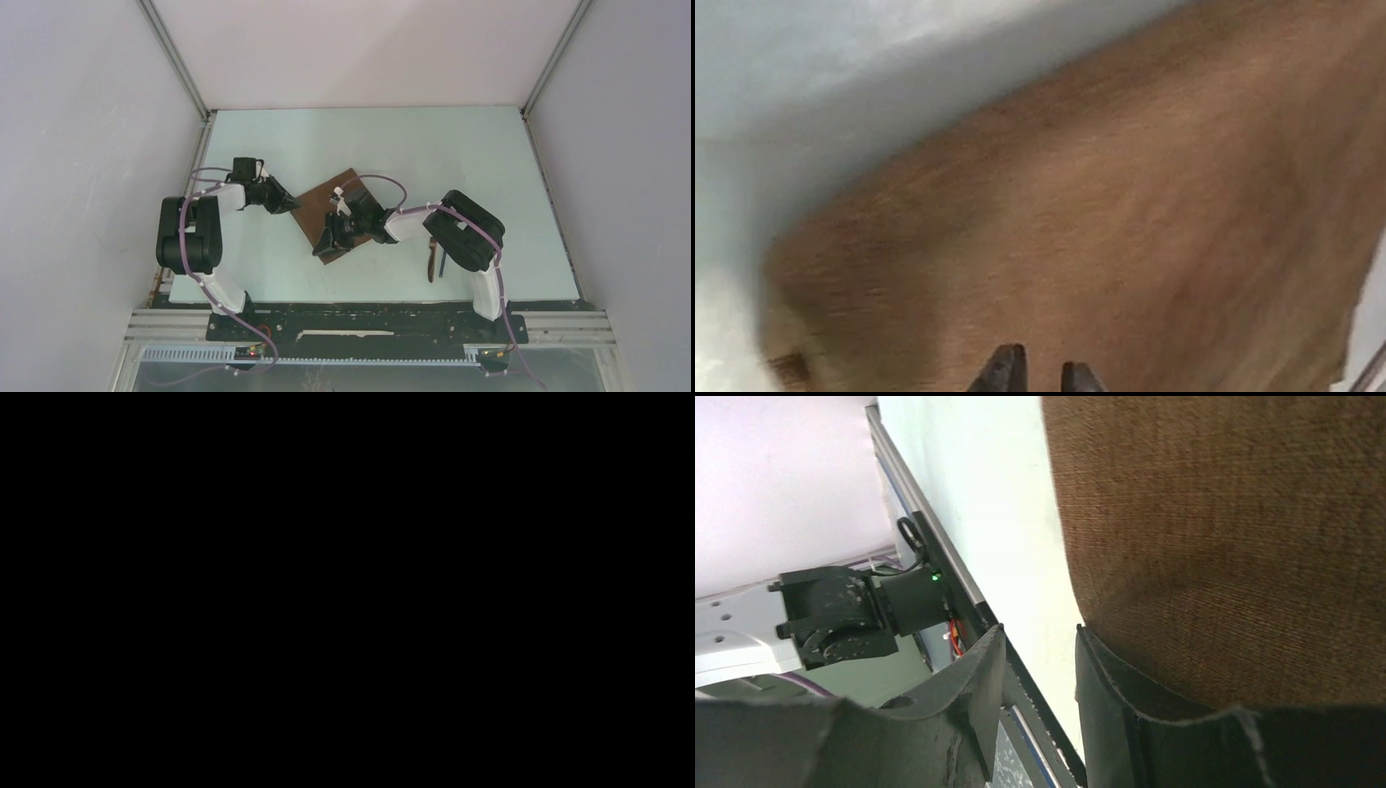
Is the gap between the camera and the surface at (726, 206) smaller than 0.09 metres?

no

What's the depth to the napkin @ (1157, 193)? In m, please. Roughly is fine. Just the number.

0.19

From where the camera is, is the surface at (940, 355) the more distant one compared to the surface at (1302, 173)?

no

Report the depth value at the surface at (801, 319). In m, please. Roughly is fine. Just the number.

0.14

